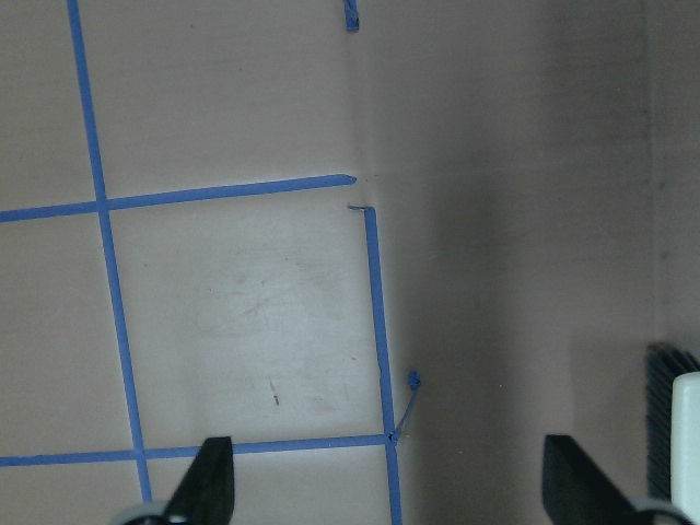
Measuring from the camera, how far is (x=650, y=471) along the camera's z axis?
0.45m

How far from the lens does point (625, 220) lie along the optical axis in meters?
0.43

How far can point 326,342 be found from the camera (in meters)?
0.46

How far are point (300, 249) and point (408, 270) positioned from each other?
98 mm

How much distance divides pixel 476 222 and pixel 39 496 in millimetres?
497

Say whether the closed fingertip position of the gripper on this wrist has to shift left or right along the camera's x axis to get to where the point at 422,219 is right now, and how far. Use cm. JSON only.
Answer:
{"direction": "right", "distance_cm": 4.8}

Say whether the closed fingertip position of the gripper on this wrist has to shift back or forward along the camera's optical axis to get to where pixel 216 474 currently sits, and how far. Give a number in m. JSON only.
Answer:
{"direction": "back", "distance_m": 0.033}

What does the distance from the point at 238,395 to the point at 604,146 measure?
389 mm

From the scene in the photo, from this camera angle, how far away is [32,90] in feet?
1.48

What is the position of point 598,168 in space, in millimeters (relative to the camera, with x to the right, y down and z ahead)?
(207, -80, 426)

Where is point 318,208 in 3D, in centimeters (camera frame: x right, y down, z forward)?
(-3.0, -5.0, 44.7)

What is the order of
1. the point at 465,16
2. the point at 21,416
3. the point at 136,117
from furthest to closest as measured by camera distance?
the point at 21,416 → the point at 136,117 → the point at 465,16

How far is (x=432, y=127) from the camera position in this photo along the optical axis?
0.43 metres

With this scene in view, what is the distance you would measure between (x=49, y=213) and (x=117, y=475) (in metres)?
0.26

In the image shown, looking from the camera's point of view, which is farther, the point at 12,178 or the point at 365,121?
the point at 12,178

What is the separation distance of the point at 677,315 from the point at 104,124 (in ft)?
1.74

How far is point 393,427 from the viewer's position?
0.47 metres

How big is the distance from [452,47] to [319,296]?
241 mm

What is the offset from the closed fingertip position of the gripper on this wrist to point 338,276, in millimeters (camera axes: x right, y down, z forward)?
(-25, -47, 293)

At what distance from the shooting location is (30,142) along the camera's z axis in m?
0.46

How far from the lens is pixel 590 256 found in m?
0.43

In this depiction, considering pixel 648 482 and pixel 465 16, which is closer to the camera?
pixel 465 16

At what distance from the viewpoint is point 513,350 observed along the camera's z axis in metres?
0.45

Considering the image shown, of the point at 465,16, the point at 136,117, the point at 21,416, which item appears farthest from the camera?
the point at 21,416

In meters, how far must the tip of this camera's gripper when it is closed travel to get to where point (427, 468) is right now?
0.34

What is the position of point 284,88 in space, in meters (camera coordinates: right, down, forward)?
(-0.058, -0.152, 0.437)
